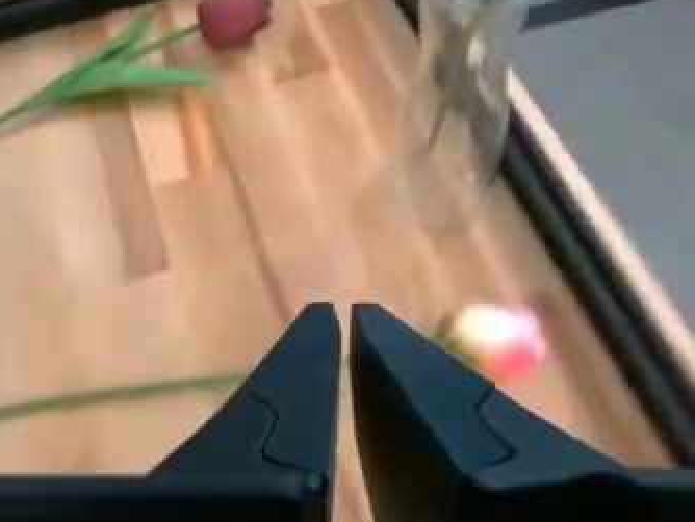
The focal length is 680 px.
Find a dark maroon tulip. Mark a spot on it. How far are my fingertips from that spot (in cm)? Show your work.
Where the fingertips would meet: at (356, 340), depth: about 10.9 cm
Dark maroon tulip: at (238, 11), depth: about 42.9 cm
Forward = object depth - fingertip depth = 42.9 - 10.9 = 32.0 cm
Right of the fingertips: about -4.4 cm
Down from the fingertips: about -15.4 cm
Total distance = sqrt(forward^2 + right^2 + down^2) = sqrt(32.0^2 + (-4.4)^2 + (-15.4)^2) = 35.8 cm
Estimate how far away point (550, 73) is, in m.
1.488
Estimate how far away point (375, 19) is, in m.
0.446
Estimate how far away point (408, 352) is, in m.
0.086
